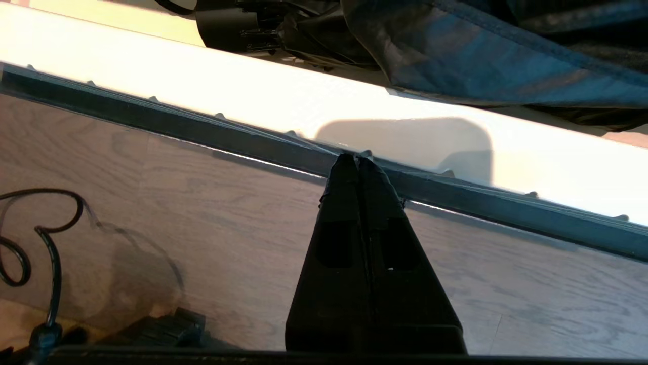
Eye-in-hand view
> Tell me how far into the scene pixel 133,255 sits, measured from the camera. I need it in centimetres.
Around 56.7 centimetres
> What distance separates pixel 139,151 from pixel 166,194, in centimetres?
Around 8.8 centimetres
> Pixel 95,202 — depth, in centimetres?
Around 57.1 centimetres
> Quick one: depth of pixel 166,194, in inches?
Around 21.7 inches
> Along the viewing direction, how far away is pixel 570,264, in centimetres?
Around 47.1 centimetres
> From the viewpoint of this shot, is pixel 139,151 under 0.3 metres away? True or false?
False
